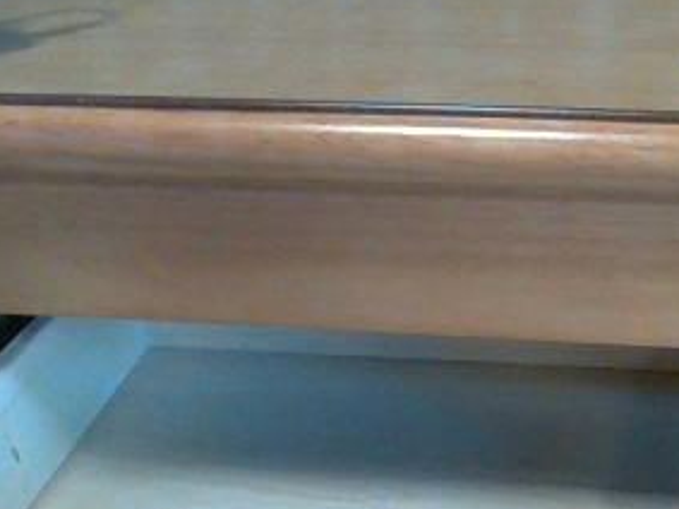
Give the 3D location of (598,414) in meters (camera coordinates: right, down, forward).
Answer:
(0.134, 0.083, 0.480)

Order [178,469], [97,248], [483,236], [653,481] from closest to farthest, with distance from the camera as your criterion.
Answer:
[483,236] → [97,248] → [653,481] → [178,469]

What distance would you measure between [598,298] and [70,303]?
0.670ft

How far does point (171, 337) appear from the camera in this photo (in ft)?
1.865

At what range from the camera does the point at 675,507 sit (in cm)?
41.4

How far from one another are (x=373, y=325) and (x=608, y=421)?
176mm

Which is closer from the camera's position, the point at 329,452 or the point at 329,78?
the point at 329,78

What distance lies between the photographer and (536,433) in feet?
1.549

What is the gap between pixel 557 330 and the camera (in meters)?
0.345

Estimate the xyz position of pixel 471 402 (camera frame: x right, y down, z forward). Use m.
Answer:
(0.070, 0.078, 0.500)

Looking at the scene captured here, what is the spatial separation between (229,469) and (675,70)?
0.916 feet

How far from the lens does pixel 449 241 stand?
33.6 centimetres

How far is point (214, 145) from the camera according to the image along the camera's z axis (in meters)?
0.328

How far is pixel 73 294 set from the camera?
388 mm

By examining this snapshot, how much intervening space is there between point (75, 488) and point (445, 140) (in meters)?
0.269

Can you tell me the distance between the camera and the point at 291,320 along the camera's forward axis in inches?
14.61

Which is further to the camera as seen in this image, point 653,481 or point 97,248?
point 653,481

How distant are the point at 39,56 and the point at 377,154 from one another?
0.154m

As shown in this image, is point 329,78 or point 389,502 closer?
point 329,78

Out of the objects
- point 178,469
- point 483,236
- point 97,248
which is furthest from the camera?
point 178,469

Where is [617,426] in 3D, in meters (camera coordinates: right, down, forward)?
(0.141, 0.087, 0.469)

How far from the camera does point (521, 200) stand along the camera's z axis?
12.64 inches

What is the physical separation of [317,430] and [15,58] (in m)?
0.222
